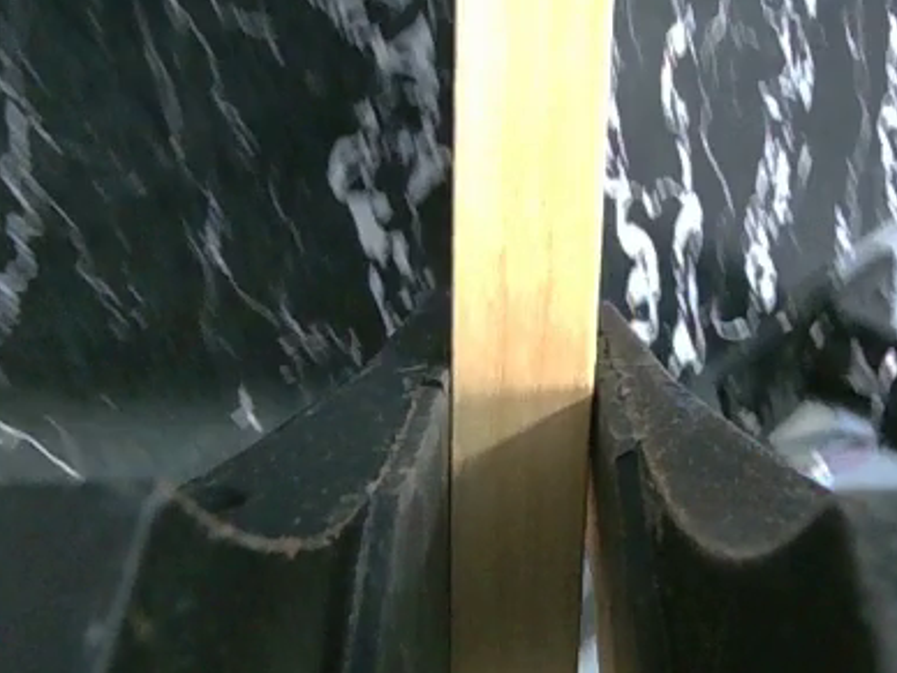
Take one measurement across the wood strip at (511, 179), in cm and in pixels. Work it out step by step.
Physical span ≈ 1.7 cm
Edge pixels: (453, 179), (598, 181)
Span in pixels = sqrt((598 - 453)^2 + (181 - 179)^2) = 145 px
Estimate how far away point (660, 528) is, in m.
0.071
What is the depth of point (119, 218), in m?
0.323
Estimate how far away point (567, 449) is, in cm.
12.1
